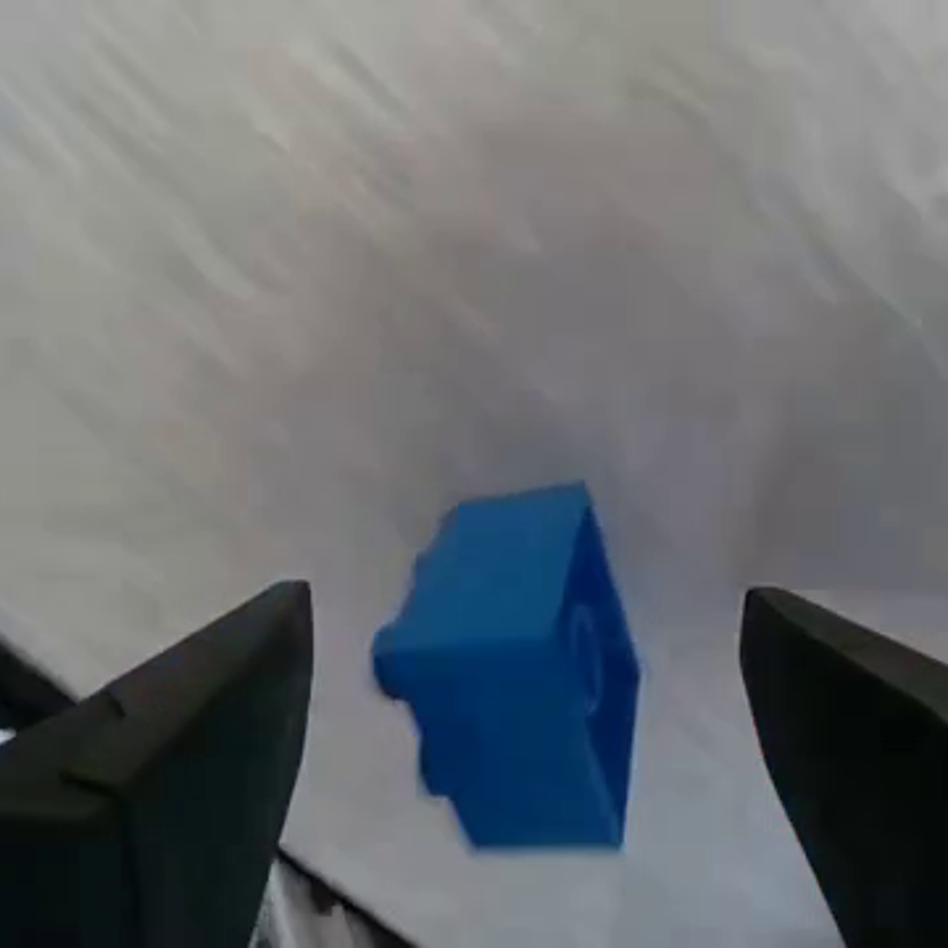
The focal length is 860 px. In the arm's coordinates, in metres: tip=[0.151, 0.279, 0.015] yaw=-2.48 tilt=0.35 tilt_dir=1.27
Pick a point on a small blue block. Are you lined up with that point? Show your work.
Small blue block: at (501, 654)
Where the gripper would land: (538, 616)
Gap right in the picture ≈ -0.001 m
Gap up in the picture ≈ 0.011 m, ignoring height (the point only appears below the landing spot because of the viewpoint)
Picture right, in the arm's axes = (cos(yaw), sin(yaw)) = (cos(-2.48), sin(-2.48)) = (-0.789, -0.614)
Picture up, in the arm's axes = (-sin(yaw), cos(yaw)) = (0.614, -0.789)
Move = gap right × picture right + gap up × picture up = -0.001 × (-0.789, -0.614) + 0.011 × (0.614, -0.789) = (0.008, -0.008) m
New position = tip + move = (0.151, 0.279) + (0.008, -0.008) = (0.159, 0.271) m
Length of the move = √(0.008² + (-0.008)²) = 0.011 m
Lined up (within 0.02 m)? 0.011 < 0.02, so yes
